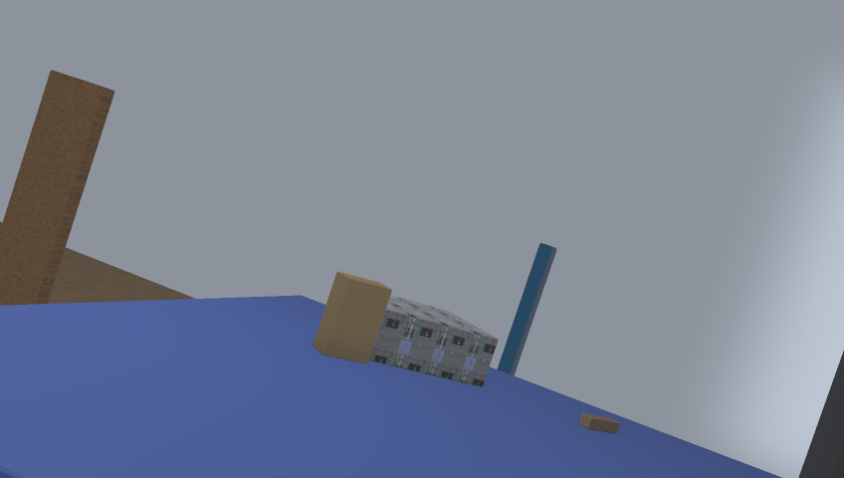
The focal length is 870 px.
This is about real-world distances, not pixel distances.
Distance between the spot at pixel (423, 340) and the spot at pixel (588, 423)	26 cm
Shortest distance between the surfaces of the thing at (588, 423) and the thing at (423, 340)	15 cm
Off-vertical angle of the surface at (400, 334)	0 degrees
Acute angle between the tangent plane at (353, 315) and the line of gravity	0 degrees
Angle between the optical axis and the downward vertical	88 degrees
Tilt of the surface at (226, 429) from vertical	90 degrees
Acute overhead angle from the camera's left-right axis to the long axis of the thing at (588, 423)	36 degrees
